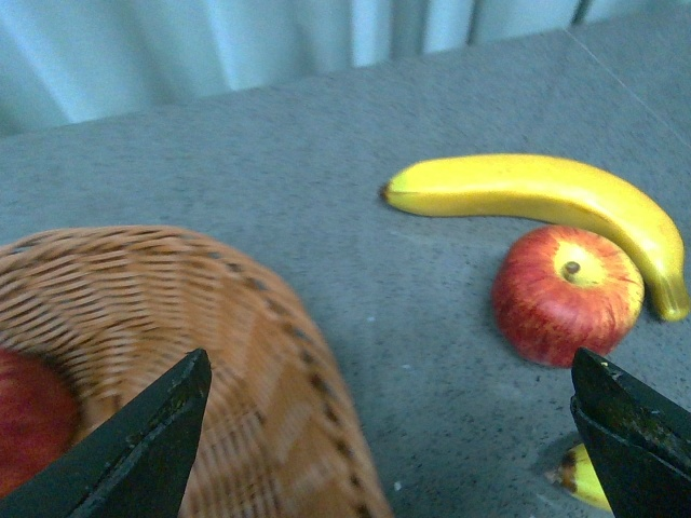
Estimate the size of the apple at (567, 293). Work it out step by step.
Real size ≈ 7.2 cm
Opposite edges: (533, 362), (597, 235)
Apparent size = sqrt((597 - 533)^2 + (362 - 235)^2) = 142 px
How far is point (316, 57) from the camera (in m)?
0.421
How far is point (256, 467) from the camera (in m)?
0.207
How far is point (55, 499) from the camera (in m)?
0.059
